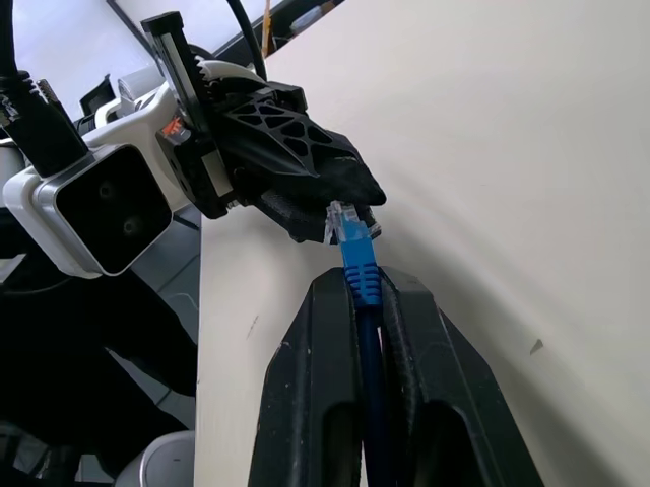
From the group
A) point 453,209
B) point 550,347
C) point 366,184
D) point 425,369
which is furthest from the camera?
point 453,209

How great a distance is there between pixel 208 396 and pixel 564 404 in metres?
0.17

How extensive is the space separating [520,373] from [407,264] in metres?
0.08

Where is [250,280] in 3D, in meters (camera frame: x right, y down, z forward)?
(-0.047, 0.025, 0.270)

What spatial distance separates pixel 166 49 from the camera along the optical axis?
140 millimetres

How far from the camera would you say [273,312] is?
0.777ft

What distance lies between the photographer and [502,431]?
56mm

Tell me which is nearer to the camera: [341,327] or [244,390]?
[341,327]

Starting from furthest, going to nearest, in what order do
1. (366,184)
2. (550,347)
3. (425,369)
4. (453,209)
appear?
1. (453,209)
2. (550,347)
3. (366,184)
4. (425,369)

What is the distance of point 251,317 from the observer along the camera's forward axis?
0.808ft

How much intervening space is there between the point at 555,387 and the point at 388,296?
9.6cm

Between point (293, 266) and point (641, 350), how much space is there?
17.6cm

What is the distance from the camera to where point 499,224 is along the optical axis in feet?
0.62

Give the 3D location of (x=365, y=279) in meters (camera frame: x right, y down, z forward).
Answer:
(0.010, 0.008, 0.088)

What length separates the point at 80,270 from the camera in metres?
0.16

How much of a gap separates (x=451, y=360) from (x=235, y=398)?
0.17m

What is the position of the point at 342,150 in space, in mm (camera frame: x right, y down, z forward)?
(7, -28, 121)

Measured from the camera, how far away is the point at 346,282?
3.30 inches

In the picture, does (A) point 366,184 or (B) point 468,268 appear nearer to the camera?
(A) point 366,184

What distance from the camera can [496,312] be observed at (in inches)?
6.46

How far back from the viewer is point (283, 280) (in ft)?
0.82

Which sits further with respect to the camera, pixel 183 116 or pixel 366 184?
pixel 183 116
